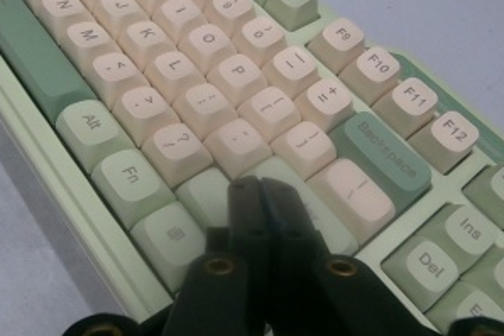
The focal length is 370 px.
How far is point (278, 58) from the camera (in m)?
0.139
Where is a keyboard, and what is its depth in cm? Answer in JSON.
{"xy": [161, 97], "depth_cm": 12.8}
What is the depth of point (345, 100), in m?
0.133
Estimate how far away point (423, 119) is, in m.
0.135
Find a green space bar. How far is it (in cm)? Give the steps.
Location: (54, 85)
Edge pixels: (8, 62), (47, 34)
Span in pixels = √((47 − 8)² + (62 − 34)²) = 48 px
Physical span ≈ 1.7 cm
Depth = focal length × physical span ÷ span in pixels = 370 × 1.7 ÷ 48 = 13.1 cm
